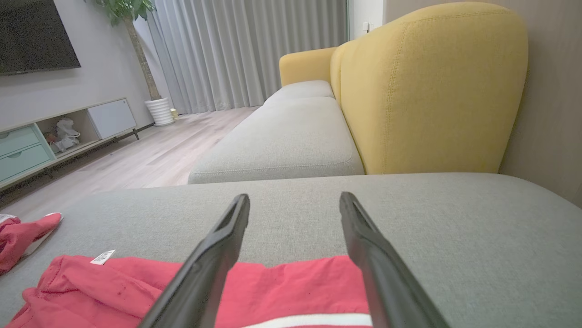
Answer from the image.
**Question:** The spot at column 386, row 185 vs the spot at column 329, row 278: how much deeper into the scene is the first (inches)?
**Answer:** around 7.8 inches

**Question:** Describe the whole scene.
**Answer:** A gripper is positioned over a grey sofa seat with red fabric items lying on it, and the sofa has a yellow backrest. Behind it is a living room with a light wood-look floor, a long low cabinet, a dark wall-mounted screen, a potted plant and grey curtains.

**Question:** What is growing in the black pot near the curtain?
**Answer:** The pot is actually white, and a green leafy plant with a tall trunk grows in it.

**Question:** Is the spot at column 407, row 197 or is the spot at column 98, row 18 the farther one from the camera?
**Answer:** the spot at column 98, row 18

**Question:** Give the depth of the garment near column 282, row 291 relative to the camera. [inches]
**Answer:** around 8.8 inches

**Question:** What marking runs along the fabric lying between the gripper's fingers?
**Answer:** A white stripe runs along it.

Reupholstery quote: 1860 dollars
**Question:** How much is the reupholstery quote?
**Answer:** 1860 dollars

